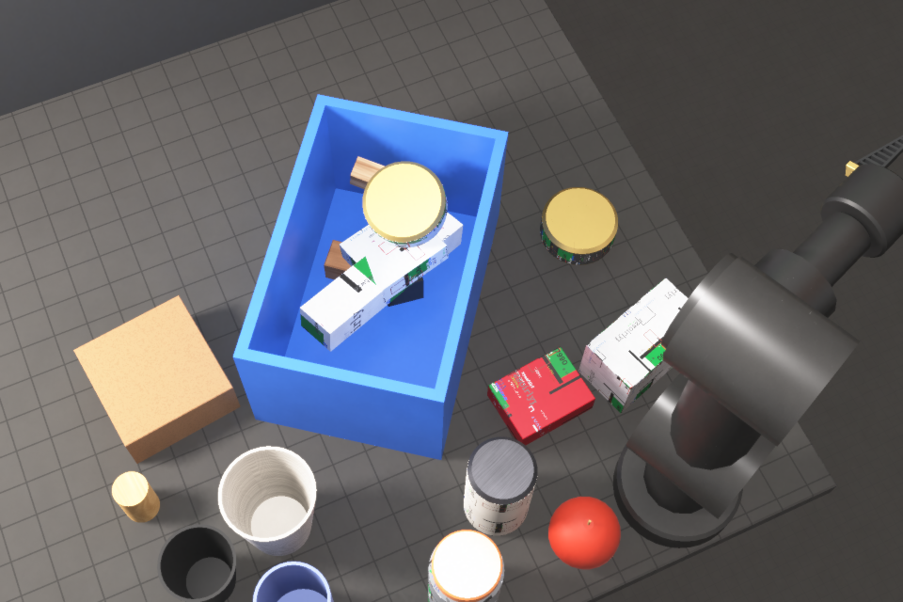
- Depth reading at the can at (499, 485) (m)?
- 1.14 m
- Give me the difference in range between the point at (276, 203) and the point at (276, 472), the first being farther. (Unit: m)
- 0.20 m
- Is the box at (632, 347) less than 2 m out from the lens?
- yes
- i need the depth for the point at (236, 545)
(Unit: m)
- 1.23 m
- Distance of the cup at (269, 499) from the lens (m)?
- 1.25 m
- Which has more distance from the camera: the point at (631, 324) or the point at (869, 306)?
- the point at (869, 306)
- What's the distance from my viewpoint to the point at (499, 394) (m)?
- 1.28 m
